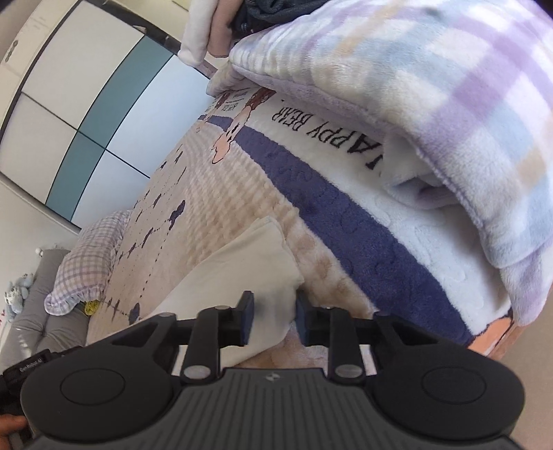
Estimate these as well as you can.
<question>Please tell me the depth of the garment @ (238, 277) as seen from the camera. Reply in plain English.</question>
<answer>Measured from the camera, the garment @ (238, 277) is 18.5 centimeters away.</answer>
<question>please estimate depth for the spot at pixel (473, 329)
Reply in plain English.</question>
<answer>Measured from the camera, the spot at pixel (473, 329) is 11.7 centimeters away.</answer>
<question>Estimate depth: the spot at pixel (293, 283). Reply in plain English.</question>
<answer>Measured from the camera, the spot at pixel (293, 283) is 15.7 centimeters away.</answer>
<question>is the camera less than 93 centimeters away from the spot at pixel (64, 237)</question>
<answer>no</answer>
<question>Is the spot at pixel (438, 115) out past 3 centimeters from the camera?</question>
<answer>yes</answer>
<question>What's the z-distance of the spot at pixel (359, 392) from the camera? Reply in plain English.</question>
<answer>The z-distance from the camera to the spot at pixel (359, 392) is 4.7 centimeters.</answer>
